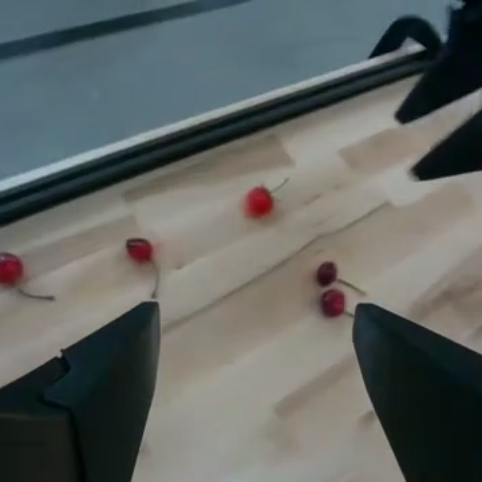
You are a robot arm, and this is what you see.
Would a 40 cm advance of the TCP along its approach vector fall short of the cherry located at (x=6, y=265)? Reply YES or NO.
NO
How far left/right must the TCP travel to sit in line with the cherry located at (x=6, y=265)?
left: 17.0 cm
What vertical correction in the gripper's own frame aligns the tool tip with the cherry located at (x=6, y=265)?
down: 6.8 cm
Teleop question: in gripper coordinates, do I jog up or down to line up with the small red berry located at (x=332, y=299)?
down
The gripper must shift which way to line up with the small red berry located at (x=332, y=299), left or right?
right
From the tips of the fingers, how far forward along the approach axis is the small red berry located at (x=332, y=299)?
23.1 cm
